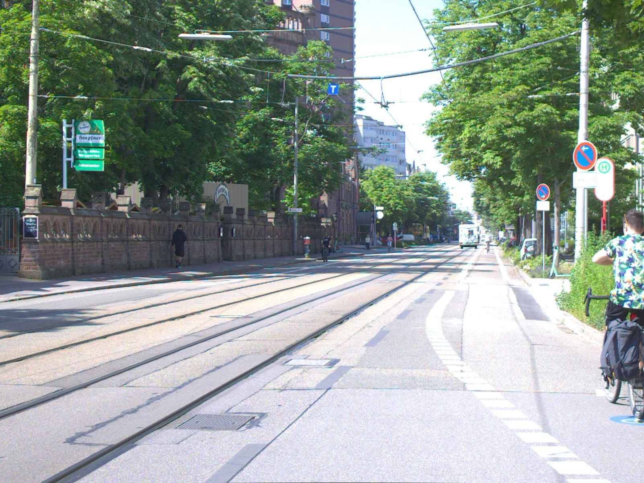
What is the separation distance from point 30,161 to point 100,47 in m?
4.86

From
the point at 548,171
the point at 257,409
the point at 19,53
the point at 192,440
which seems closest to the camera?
the point at 192,440

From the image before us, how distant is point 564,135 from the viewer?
49.3 meters

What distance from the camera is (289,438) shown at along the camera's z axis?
10073 millimetres

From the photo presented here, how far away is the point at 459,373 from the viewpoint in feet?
49.5

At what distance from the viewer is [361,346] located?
1825 centimetres

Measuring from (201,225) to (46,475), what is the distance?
179 feet

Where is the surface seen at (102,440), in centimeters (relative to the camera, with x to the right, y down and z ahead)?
(-161, 145, 1012)

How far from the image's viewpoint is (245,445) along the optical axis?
9.80 metres

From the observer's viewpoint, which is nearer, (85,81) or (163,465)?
(163,465)

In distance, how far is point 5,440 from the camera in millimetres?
10180

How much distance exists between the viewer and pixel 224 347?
18199 millimetres

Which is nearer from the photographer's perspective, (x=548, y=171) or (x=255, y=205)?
(x=548, y=171)

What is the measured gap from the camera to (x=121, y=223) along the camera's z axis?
5040 centimetres

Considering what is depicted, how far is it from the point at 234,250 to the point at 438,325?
48122 millimetres

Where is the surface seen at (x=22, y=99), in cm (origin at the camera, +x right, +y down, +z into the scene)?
(-1178, -554, 5431)

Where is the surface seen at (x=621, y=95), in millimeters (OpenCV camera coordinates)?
(11504, -5584, 52916)

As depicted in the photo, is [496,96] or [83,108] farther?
[496,96]

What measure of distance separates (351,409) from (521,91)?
3811cm

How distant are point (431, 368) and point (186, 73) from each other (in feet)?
174

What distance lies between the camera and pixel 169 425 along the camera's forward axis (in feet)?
36.7

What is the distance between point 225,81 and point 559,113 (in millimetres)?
26477

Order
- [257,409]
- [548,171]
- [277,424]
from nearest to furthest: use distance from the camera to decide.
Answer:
[277,424], [257,409], [548,171]
